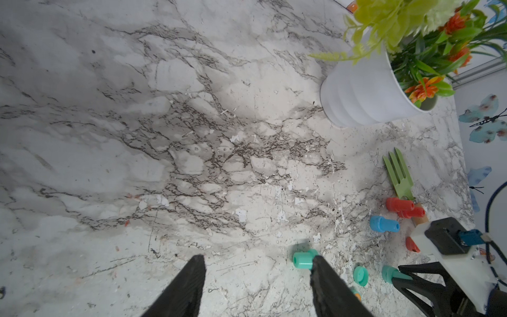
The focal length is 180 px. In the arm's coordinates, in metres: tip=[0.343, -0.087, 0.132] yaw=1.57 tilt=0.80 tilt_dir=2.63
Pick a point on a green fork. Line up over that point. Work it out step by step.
Green fork: pixel (398, 173)
Spot straight below the gripper: (208, 230)
Gap right in the picture ≈ 0.389 m
Gap up in the picture ≈ 0.083 m
Picture right, in the arm's axes = (cos(yaw), sin(yaw)) = (cos(1.57), sin(1.57)) = (0.001, 1.000)
Picture up, in the arm's axes = (-sin(yaw), cos(yaw)) = (-1.000, 0.001)
Move = gap right · picture right + gap up · picture up = 0.389 · (0.001, 1.000) + 0.083 · (-1.000, 0.001) = (-0.083, 0.389) m
Target = tip + move = (0.343, -0.087) + (-0.083, 0.389) = (0.260, 0.302) m
Distance to move = √((-0.083)² + 0.389²) = 0.398 m
Already lined up (within 0.02 m)? 0.398 ≥ 0.02, so no
